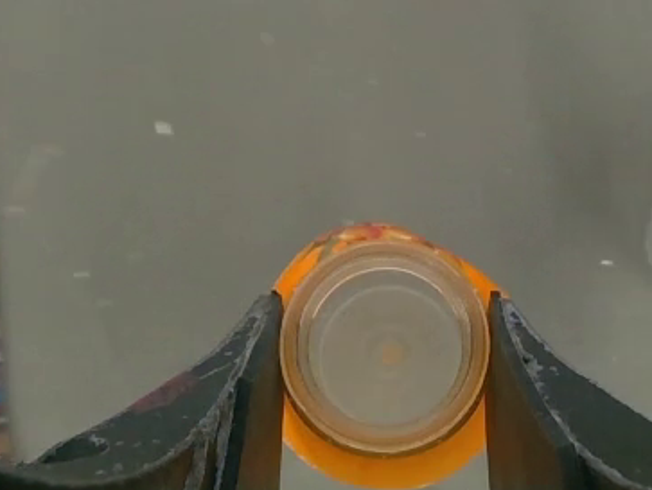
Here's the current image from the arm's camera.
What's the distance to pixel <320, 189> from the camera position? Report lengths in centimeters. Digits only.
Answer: 38.2
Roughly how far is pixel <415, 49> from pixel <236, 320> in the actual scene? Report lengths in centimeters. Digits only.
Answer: 17.8
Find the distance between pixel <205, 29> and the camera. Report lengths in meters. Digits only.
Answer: 0.409
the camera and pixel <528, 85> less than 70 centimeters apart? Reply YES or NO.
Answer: YES
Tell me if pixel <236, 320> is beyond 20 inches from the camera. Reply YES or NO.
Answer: NO
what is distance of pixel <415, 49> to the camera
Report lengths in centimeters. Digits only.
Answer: 38.9
